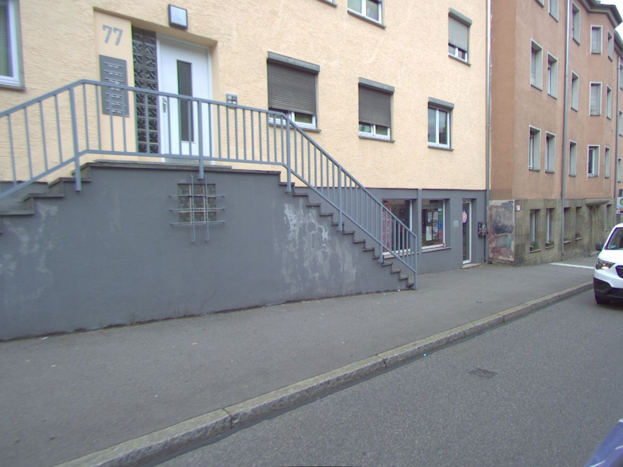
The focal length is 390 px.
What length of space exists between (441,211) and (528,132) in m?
4.84

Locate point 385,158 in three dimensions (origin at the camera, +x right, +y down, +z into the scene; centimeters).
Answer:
(191, -188, 995)

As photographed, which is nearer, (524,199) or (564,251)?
(524,199)

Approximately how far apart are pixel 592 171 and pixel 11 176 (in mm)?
23173

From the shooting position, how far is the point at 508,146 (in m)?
13.9

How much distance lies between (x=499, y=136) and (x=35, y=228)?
1344 cm

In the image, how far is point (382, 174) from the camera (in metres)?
9.91

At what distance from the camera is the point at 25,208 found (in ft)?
14.1

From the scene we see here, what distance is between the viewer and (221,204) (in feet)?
19.0

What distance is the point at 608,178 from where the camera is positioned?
1982 centimetres

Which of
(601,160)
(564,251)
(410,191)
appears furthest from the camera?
(601,160)

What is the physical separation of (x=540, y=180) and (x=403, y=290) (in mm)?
9990

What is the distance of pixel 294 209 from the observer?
6.64 meters

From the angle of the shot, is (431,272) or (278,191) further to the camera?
(431,272)

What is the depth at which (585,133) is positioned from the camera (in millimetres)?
18791

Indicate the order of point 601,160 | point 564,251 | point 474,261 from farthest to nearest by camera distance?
point 601,160
point 564,251
point 474,261

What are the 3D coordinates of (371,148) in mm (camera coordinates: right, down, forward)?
(1483, -2038, 9577)

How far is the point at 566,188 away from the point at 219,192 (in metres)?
16.7

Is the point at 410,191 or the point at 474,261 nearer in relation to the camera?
the point at 410,191

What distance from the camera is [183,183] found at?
5.44 m

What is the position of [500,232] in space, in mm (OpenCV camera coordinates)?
(6644, -15, 13444)

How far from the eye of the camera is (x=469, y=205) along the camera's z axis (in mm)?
13355

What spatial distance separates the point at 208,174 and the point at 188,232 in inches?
33.6
